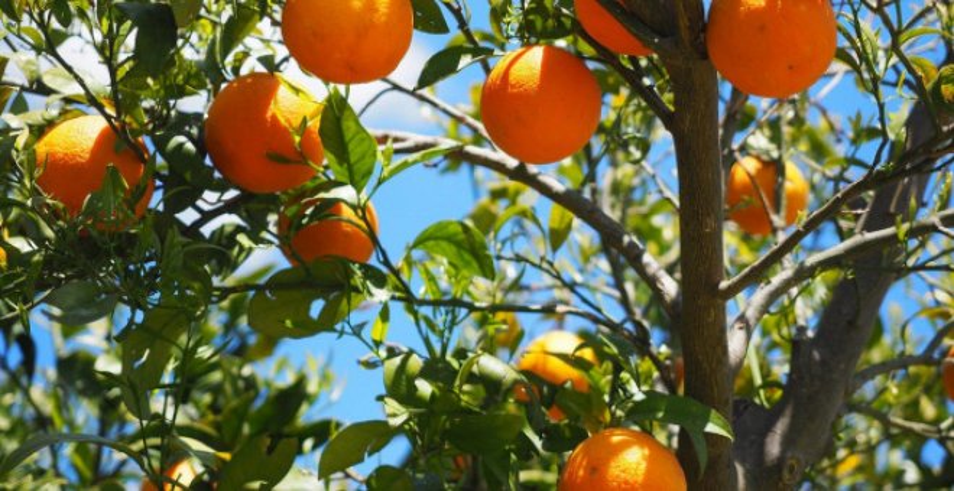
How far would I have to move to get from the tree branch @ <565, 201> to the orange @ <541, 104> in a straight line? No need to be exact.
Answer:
0.21 metres.
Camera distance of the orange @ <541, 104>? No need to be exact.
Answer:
1.11 metres.
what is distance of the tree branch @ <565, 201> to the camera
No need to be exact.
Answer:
1.31 metres.
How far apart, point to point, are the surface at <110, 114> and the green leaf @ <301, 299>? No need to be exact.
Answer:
0.17 metres.
